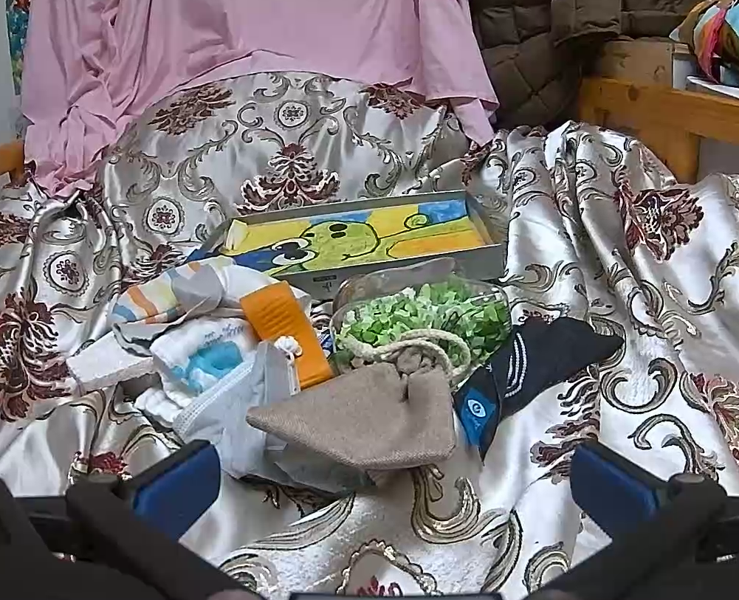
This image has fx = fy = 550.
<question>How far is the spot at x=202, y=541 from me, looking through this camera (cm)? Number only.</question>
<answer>27.4</answer>
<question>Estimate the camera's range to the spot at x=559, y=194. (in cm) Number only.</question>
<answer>64.3</answer>
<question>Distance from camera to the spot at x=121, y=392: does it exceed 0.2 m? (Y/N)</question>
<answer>Y.</answer>
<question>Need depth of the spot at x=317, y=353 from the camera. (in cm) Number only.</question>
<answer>38.0</answer>
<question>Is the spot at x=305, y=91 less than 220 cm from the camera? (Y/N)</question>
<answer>Y.</answer>
